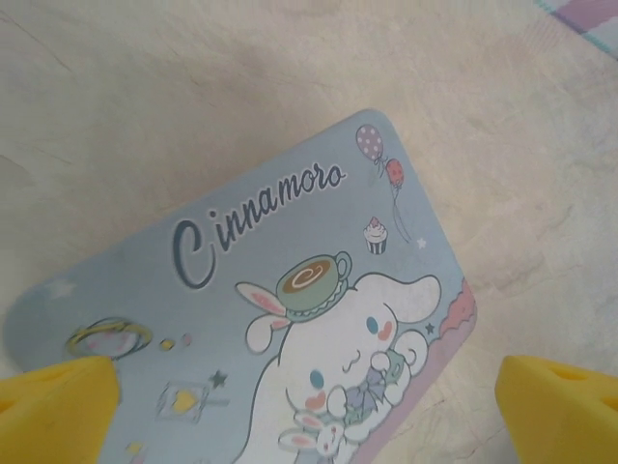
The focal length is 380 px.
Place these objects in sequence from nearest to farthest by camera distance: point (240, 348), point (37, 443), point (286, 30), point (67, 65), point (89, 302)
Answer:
point (37, 443)
point (89, 302)
point (240, 348)
point (67, 65)
point (286, 30)

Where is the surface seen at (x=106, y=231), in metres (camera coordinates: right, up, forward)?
(-0.096, 0.001, 0.184)

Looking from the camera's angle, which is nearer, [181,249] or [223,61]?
[181,249]

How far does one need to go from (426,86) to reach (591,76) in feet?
1.156

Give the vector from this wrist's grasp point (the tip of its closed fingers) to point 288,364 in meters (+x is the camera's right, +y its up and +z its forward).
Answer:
(-0.007, -0.014, 0.049)

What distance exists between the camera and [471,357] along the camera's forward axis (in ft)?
1.019

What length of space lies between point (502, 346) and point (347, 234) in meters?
0.254

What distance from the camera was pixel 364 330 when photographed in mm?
162

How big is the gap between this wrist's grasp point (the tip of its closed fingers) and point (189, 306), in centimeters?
5.2

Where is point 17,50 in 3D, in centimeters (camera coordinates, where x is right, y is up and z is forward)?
(-13.3, 8.5, 17.4)

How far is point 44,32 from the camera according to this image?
0.181m

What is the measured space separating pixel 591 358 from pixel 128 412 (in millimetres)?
485

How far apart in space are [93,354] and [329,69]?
236 mm

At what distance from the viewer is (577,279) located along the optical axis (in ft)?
1.379

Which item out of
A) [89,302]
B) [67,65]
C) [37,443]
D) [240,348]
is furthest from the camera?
[67,65]

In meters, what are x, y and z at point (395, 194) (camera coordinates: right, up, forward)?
(0.044, 0.018, 0.181)

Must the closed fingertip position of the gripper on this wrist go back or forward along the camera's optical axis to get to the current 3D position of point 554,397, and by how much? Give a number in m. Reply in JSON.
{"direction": "back", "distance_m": 0.020}

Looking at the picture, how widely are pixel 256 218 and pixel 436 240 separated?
0.100m

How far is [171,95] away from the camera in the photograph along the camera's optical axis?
20.9cm

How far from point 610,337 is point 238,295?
50.4cm

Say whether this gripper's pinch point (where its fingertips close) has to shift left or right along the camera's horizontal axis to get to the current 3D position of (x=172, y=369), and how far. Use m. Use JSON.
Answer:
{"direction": "left", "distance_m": 0.043}

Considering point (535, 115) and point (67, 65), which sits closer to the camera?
point (67, 65)

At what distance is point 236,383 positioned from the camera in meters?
0.131

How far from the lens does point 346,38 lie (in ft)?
0.927

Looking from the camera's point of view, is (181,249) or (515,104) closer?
(181,249)

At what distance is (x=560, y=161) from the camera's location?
1.426 feet

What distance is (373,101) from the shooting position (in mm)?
289
